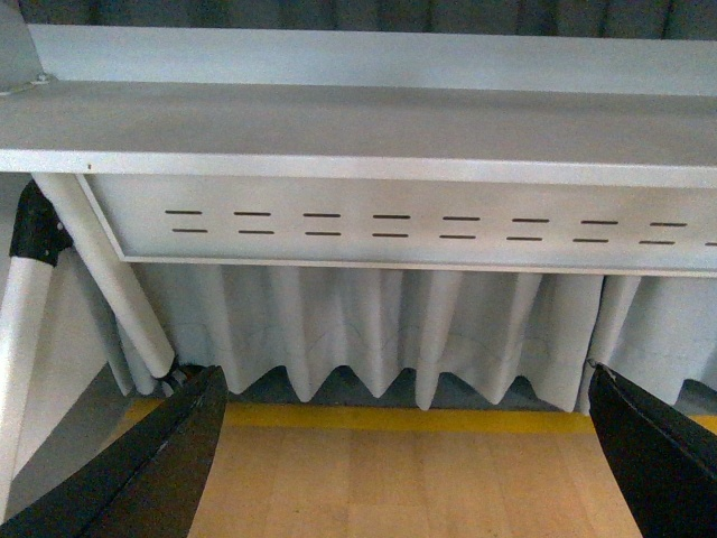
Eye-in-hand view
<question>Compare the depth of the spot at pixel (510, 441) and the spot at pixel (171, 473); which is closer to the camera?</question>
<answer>spot at pixel (171, 473)</answer>
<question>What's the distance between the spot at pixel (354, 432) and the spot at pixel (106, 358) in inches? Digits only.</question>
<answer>17.1</answer>
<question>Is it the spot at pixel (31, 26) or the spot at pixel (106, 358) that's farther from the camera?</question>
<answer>spot at pixel (106, 358)</answer>
